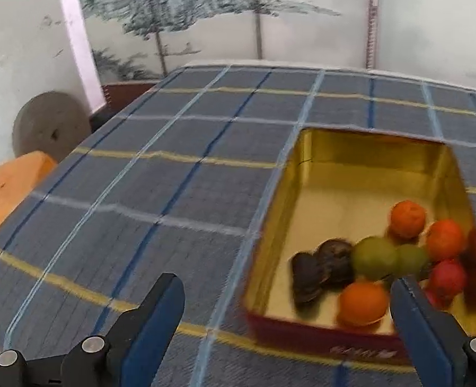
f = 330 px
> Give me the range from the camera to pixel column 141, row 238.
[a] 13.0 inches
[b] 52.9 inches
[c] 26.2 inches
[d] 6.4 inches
[a]
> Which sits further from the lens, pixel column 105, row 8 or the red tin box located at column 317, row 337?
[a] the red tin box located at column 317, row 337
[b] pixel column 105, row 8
[b]
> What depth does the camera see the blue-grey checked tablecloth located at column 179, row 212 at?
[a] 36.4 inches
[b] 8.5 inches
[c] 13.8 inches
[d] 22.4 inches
[c]
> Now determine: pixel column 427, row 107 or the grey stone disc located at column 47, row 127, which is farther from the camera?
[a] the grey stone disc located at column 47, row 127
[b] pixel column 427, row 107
[a]
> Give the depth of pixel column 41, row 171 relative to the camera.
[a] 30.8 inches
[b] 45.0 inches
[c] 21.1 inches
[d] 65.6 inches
[a]
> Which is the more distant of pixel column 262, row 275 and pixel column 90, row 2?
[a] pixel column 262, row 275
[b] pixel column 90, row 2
[b]
